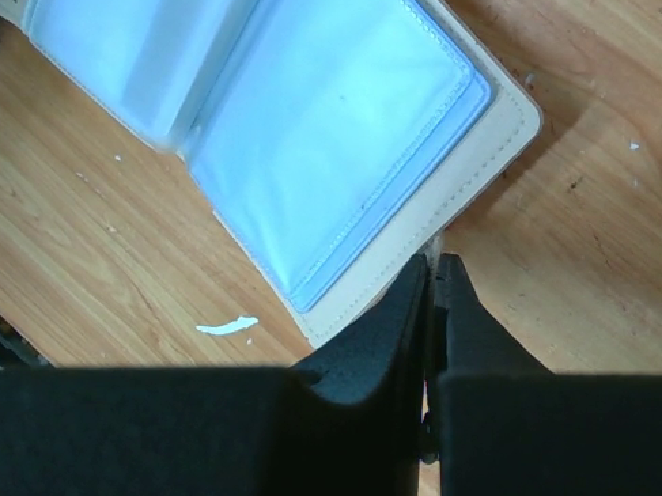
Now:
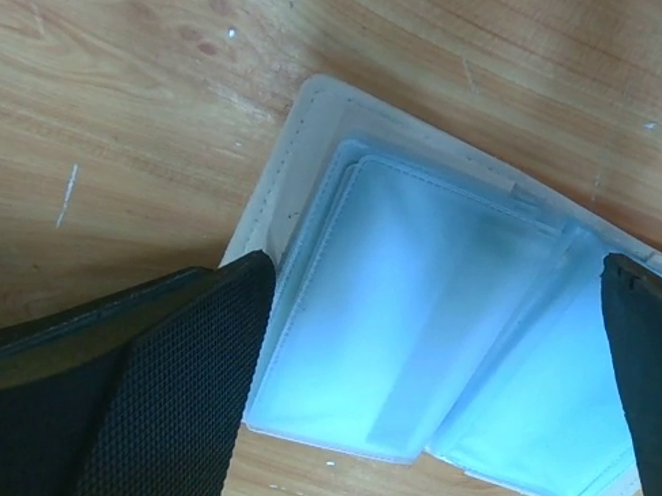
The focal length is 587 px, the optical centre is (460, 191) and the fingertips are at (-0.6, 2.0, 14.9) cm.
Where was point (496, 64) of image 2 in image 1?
out of view
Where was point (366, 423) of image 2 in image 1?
[121, 76]
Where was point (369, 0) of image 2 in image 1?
out of view
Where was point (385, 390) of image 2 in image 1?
[137, 44]
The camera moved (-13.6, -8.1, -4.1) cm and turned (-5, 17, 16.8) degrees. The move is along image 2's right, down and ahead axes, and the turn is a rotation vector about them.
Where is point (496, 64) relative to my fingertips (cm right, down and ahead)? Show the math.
Same point in image 1: out of view, so can't triangulate
Depth ≈ 14.1 cm
Right of the camera = (x - centre x) * depth / focal length = (496 - 460) * 14.1 / 587 = 0.9 cm
Down from the camera = (y - centre y) * depth / focal length = (64 - 191) * 14.1 / 587 = -3.1 cm
From the fingertips = (right, down, depth) - fingertips = (0.9, -3.1, 14.1) - (-0.6, 2.0, 14.9) = (1.5, -5.1, -0.8) cm
Would the fingertips close on that exact spot? no
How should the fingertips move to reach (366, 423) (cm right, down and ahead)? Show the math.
Same point in image 1: (121, 76)
Lens distortion: small
Corrected for the turn = (121, 76) rotated by (5, -17, -16.8) degrees = (-213, 147)
Shift in x = -213 - 366 = -579 px
Pixels from centre = -213 - 460 = -673 px
Depth = (focal length * move right - pixels from centre * move ahead) / shift = (587 * (-13.6) - (-673) * (-4.1)) / (-579) = (-7983.2 - 2759.3) / (-579) = -10742.5 / (-579) = 18.6 cm
Right of the camera = (x - centre x) * depth / focal length = (366 - 460) * 18.6 / 587 = -3.0 cm
Down from the camera = (y - centre y) * depth / focal length = (423 - 191) * 18.6 / 587 = 7.4 cm
From the fingertips = (right, down, depth) - fingertips = (-3.0, 7.4, 18.6) - (-0.6, 2.0, 14.9) = (-2.4, 5.4, 3.7) cm
Would the fingertips close on that exact spot? no
